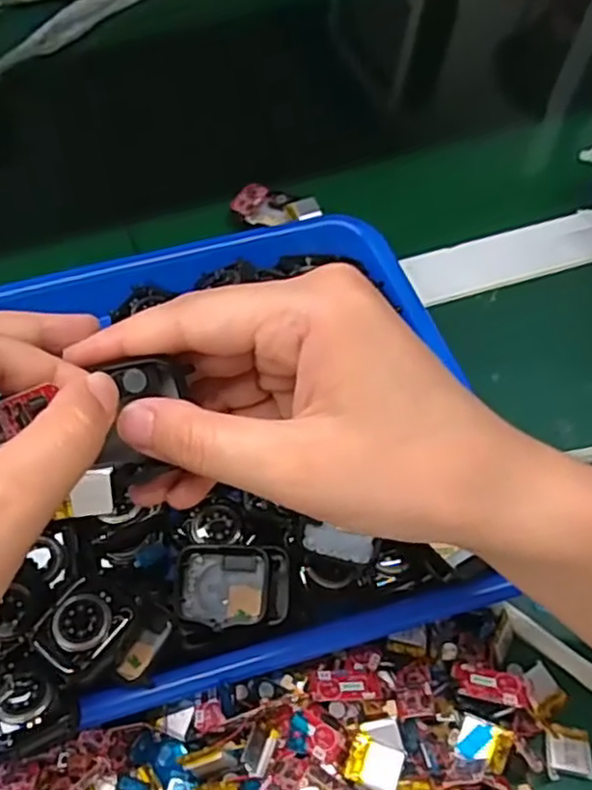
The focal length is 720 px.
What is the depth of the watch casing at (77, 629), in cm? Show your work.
Opposite edges: (123, 592), (55, 672)
Physical span ≈ 4.4 cm
Span in the image = √((123 - 55)² + (672 - 592)²) = 105 px
Distance = focal length · physical span / span in the image = 720 · 4.4 / 105 = 30.2 cm
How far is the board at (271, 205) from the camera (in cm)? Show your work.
Opposite edges: (229, 206), (320, 207)
Physical span ≈ 6.0 cm
Span in the image = √((320 - 229)² + (207 - 206)²) = 91 px
Distance = focal length · physical span / span in the image = 720 · 6.0 / 91 = 47.5 cm
